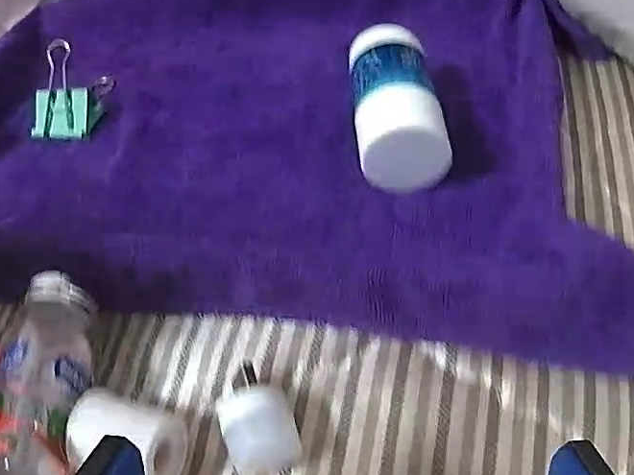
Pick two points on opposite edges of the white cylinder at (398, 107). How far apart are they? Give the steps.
Actual size ≈ 3.3 cm
Endpoints: (354, 116), (437, 100)
Size in the image = √((437 - 354)² + (116 - 100)²) = 85 px
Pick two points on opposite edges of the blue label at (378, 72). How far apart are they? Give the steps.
Actual size ≈ 3.2 cm
Endpoints: (350, 78), (424, 64)
Size in the image = √((424 - 350)² + (78 - 64)²) = 75 px
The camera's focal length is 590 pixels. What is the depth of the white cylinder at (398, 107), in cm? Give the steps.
Depth = focal length · actual size / size in the image = 590 · 3.3 / 85 = 22.9 cm
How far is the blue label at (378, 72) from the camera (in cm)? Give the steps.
Depth = focal length · actual size / size in the image = 590 · 3.2 / 75 = 25.2 cm
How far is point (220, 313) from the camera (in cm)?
21.6
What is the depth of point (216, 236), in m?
0.24
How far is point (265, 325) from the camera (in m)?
0.21
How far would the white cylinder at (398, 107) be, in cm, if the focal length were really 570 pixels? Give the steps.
Depth = focal length · actual size / size in the image = 570 · 3.3 / 85 = 22.1 cm
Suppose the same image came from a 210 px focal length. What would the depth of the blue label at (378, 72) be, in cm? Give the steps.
Depth = focal length · actual size / size in the image = 210 · 3.2 / 75 = 9.0 cm
